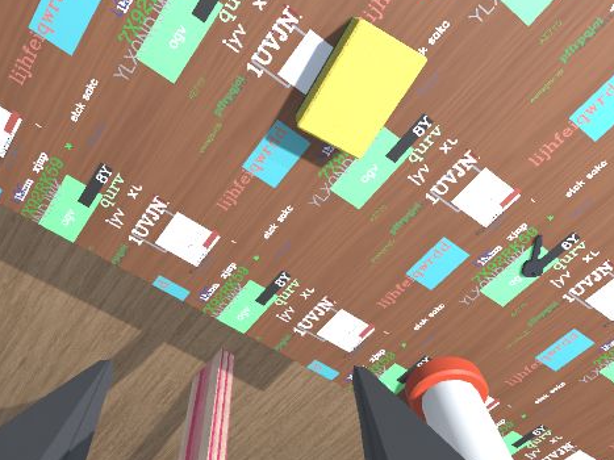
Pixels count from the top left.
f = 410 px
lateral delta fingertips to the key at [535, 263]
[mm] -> 275 millimeters right
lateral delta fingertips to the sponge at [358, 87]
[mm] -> 74 millimeters right
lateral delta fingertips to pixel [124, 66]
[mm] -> 113 millimeters left
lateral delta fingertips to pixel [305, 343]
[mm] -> 47 millimeters right
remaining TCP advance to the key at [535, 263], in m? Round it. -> 0.26 meters
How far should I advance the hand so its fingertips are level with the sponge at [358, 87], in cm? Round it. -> 23 centimeters
